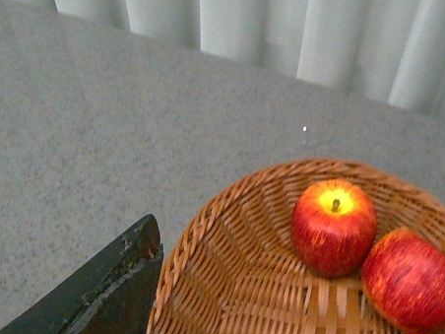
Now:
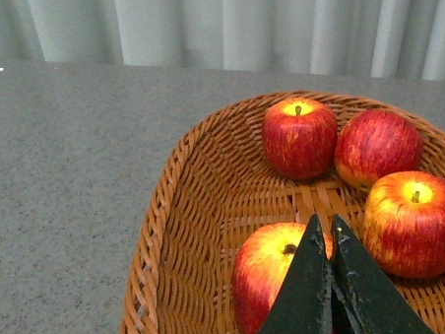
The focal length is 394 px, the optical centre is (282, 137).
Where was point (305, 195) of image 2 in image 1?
[322, 293]
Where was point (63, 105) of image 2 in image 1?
[129, 94]
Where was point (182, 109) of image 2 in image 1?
[238, 127]
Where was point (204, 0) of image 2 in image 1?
[291, 1]
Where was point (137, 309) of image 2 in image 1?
out of view
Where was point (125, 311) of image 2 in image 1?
out of view
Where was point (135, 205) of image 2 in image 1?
hidden
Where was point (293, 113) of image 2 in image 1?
[329, 208]
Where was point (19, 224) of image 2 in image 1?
[51, 238]
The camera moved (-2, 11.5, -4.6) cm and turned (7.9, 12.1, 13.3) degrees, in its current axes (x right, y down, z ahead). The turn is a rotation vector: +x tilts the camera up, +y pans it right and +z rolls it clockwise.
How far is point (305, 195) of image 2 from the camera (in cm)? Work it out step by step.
In image 1: (322, 293)
Lens distortion: small
Corrected for the turn = (322, 293) rotated by (-7.9, -12.1, -13.3) degrees = (282, 353)
Shift in y = 353 - 195 = 158 px
Pixels from centre = 353 - 137 = 216 px
Depth = (focal length · move down - pixels from centre · move ahead) / shift = (394 · 11.5 - 216 · (-4.6)) / 158 = (4531 - (-993.6)) / 158 = 5524.6 / 158 = 35.0 cm
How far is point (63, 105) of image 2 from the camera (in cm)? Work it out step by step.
In image 1: (129, 94)
Lens distortion: small
Corrected for the turn = (129, 94) rotated by (-7.9, -12.1, -13.3) degrees = (23, 197)
Shift in y = 197 - 105 = 92 px
Pixels from centre = 197 - 137 = 60 px
Depth = (focal length · move down - pixels from centre · move ahead) / shift = (394 · 11.5 - 60 · (-4.6)) / 92 = (4531 - (-276)) / 92 = 4807 / 92 = 52.2 cm
